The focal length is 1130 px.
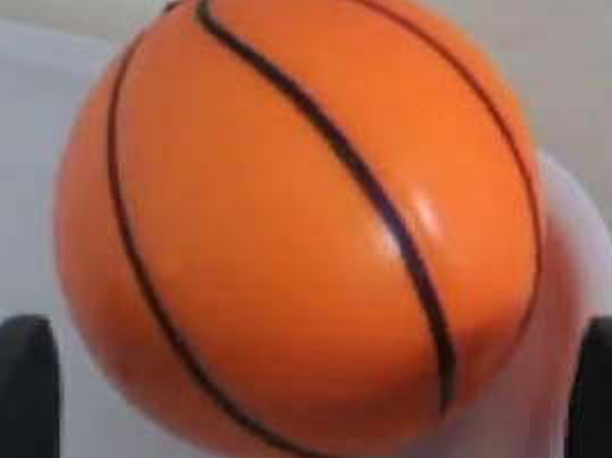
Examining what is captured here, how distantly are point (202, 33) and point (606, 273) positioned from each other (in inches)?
2.86

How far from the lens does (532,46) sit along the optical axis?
0.586 ft

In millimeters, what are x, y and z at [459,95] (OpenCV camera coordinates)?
(15, -13, 107)

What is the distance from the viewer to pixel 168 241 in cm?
10.2

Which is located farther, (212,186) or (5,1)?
(5,1)

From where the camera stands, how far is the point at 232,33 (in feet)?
0.349

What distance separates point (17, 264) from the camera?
188mm

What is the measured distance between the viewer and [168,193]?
0.102 m

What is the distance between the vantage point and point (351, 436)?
0.110 m

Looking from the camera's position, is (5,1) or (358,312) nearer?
(358,312)

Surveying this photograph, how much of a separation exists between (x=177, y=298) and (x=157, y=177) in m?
0.011

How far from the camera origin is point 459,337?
106mm

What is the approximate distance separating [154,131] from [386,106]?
0.071ft

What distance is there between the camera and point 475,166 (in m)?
0.105

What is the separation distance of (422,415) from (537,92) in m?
0.078

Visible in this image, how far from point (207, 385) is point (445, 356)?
22 millimetres

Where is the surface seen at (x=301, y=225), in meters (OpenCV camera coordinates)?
(0.000, 0.000, 0.099)

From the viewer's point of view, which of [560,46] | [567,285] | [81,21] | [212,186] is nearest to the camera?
[212,186]

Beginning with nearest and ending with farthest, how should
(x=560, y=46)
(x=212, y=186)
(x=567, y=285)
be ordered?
(x=212, y=186)
(x=567, y=285)
(x=560, y=46)

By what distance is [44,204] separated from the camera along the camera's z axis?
0.632ft

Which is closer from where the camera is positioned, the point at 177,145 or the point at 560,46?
the point at 177,145

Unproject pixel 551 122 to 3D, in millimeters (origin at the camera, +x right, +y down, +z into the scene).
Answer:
(37, -16, 171)
